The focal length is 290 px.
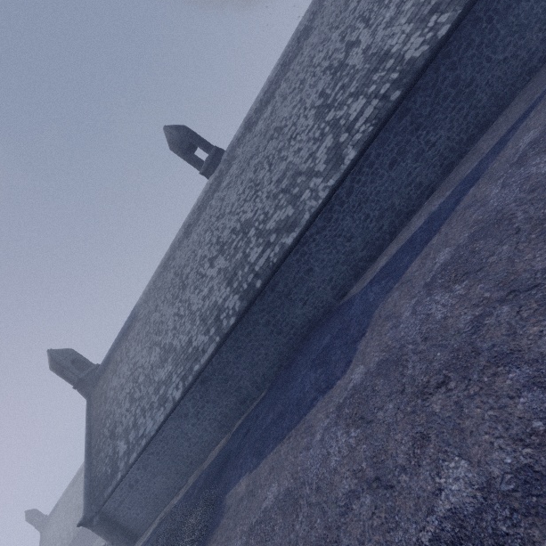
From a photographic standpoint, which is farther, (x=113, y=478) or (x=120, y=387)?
(x=120, y=387)

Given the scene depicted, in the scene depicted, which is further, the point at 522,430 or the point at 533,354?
the point at 533,354

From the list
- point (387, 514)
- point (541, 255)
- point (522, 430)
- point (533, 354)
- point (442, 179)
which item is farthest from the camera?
point (442, 179)

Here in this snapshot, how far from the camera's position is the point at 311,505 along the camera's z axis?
4978 millimetres

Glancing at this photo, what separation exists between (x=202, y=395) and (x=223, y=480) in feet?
13.2

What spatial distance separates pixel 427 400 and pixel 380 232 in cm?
717

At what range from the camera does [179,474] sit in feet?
47.8

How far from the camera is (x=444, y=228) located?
741 centimetres

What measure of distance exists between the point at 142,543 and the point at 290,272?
15.9 metres

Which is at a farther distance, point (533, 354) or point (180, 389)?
point (180, 389)

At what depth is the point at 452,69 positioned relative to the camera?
894cm

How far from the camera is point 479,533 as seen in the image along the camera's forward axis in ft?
8.74

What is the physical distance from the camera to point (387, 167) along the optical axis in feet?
32.3

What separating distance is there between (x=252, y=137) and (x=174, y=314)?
1057 centimetres

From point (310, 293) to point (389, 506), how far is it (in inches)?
313

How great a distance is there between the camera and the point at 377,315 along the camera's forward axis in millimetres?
7544

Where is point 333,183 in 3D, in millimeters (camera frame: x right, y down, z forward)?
(2119, -3127, 10077)

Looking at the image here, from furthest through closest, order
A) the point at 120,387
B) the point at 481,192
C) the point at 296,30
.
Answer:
the point at 120,387, the point at 296,30, the point at 481,192

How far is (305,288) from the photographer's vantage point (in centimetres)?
1126

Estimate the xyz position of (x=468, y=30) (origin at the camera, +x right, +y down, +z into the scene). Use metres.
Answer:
(5.84, -7.23, 8.66)

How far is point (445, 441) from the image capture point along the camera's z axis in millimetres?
3561

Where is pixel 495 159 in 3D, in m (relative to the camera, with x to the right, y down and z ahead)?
(5.66, -2.87, 7.35)

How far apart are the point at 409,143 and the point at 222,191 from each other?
9.87m
